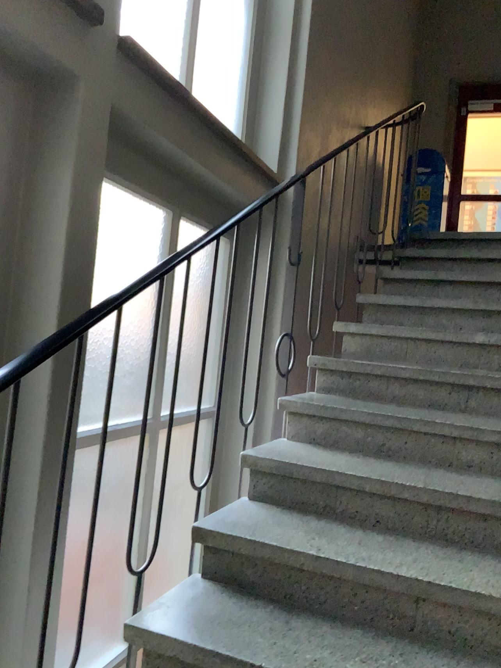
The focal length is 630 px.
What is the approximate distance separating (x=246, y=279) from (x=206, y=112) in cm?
65

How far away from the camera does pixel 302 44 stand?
3198 millimetres

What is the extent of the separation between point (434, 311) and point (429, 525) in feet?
4.54

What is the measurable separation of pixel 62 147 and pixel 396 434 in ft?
4.87

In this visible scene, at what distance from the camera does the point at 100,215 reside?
2218mm

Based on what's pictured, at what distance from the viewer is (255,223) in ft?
7.04

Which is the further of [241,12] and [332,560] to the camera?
[241,12]

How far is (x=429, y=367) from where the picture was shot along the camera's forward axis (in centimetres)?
269

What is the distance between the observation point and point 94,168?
1673mm

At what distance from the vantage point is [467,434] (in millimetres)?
2247

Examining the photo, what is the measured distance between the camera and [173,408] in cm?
183

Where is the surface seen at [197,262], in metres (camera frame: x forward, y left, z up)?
(1.91, 0.16, 0.22)

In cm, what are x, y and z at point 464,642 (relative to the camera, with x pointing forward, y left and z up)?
(158, -53, -76)

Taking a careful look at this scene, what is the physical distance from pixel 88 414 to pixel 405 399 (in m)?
1.34

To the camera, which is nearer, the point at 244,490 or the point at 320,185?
the point at 244,490

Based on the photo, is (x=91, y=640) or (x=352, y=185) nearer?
(x=91, y=640)

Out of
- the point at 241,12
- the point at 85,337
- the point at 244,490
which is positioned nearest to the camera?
the point at 85,337

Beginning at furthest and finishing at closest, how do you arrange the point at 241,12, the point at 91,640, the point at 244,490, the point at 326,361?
the point at 241,12, the point at 326,361, the point at 244,490, the point at 91,640

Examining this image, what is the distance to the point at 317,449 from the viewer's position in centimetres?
226

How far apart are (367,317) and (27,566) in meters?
2.05

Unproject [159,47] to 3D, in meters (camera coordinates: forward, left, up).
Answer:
(2.43, 0.36, 1.13)

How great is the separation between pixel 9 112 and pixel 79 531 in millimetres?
1119

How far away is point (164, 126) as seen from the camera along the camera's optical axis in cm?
203
